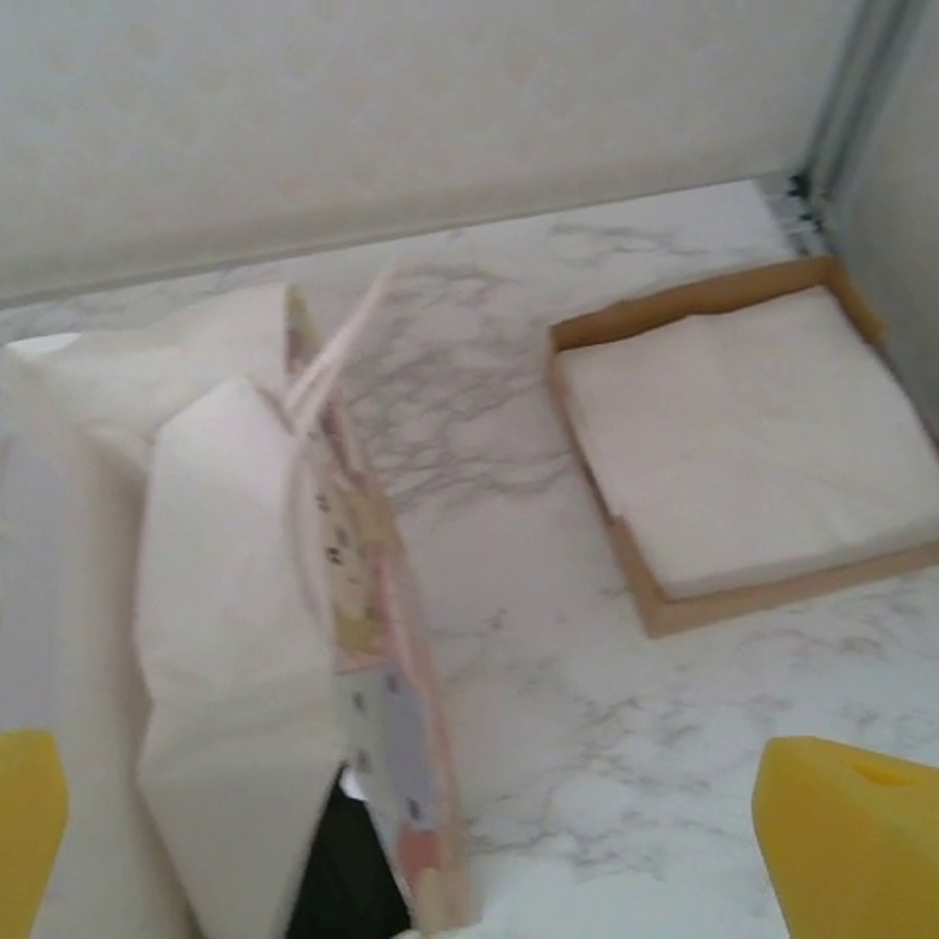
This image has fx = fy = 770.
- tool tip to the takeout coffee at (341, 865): 0.225 m
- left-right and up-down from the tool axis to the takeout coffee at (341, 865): left by 0.026 m / down by 0.181 m
